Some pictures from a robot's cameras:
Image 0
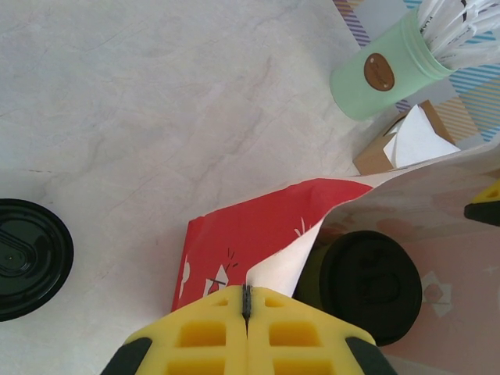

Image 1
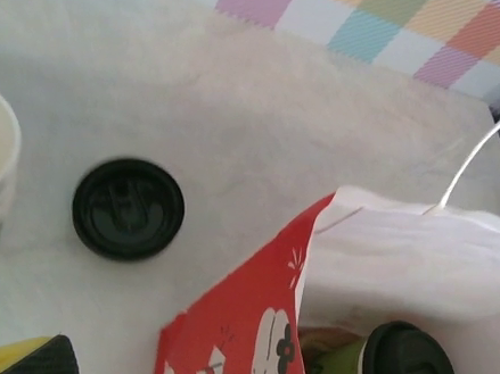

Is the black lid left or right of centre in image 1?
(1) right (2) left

(2)

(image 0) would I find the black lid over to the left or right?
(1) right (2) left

(2)

